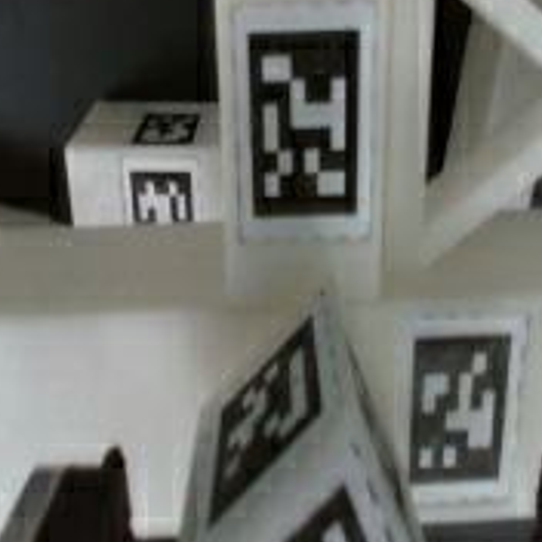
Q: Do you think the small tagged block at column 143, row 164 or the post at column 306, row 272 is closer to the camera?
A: post
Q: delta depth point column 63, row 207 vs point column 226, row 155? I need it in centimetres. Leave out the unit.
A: 10.6
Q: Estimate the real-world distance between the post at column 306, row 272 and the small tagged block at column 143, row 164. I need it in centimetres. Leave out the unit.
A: 8.5
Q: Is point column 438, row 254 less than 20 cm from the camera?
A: Yes.
